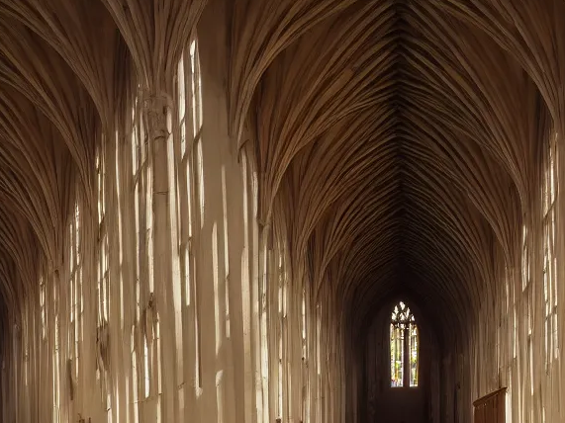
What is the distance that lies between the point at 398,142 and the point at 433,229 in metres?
9.73

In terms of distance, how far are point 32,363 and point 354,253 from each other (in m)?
14.0

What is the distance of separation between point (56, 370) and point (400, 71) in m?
16.1

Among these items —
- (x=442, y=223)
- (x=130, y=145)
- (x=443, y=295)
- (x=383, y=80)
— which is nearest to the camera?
(x=130, y=145)

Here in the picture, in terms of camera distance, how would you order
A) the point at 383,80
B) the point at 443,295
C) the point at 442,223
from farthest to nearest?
1. the point at 443,295
2. the point at 442,223
3. the point at 383,80

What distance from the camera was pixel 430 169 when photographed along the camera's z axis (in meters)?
38.7

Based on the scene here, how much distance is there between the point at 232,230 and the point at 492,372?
2213 centimetres

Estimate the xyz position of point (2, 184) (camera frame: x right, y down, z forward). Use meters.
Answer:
(-9.24, -0.90, 38.03)

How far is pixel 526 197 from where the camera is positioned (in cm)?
2957

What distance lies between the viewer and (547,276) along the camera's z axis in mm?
29334

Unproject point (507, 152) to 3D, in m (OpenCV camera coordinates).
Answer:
(5.56, -1.45, 29.05)

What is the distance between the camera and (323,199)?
124 ft

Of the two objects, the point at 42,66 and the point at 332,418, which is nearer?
the point at 42,66

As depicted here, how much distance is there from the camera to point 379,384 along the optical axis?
62018 mm

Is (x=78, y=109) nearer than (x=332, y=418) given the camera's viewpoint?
Yes

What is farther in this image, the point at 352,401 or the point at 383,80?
the point at 352,401

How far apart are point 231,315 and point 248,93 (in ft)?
15.4

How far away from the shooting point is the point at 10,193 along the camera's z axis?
37408mm

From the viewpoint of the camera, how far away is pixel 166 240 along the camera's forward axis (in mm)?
21225

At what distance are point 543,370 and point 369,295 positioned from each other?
28.2 meters

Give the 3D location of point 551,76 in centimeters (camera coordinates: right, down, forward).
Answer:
(534, -268, 2336)

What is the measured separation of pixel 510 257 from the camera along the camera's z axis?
117 feet

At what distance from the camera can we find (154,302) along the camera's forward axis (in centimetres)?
2288
